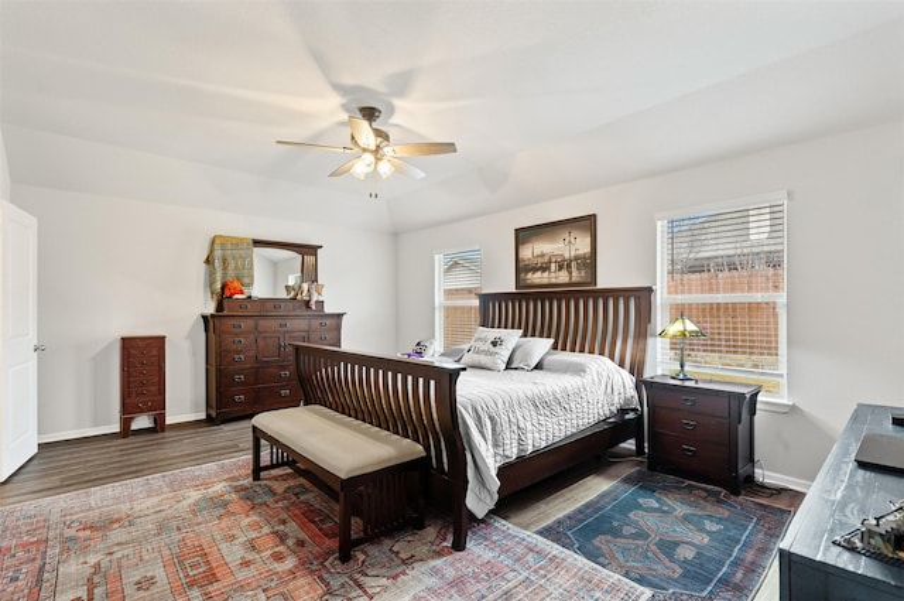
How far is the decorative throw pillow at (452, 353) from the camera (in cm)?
459.0
